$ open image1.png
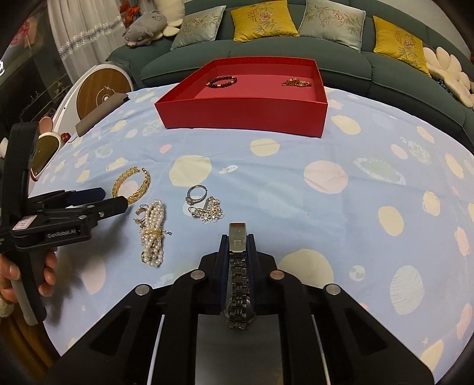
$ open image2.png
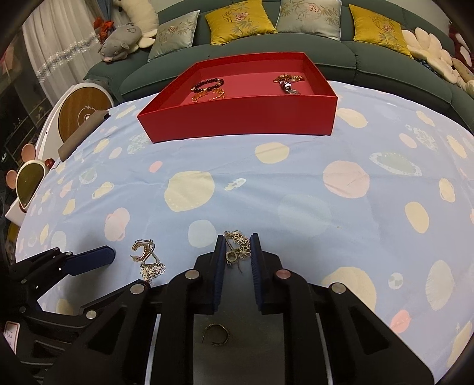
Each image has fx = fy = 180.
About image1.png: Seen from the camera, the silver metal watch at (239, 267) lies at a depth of 0.108 m.
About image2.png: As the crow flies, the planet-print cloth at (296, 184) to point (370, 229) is 0.075 m.
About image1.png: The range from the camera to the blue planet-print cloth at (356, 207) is 0.144 m.
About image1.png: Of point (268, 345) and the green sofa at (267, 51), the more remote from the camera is the green sofa at (267, 51).
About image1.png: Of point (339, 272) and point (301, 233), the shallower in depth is point (339, 272).
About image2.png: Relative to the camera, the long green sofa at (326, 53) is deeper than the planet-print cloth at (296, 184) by 0.399 m.
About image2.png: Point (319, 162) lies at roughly 0.160 m from the camera.
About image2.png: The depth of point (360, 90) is 0.236 m.
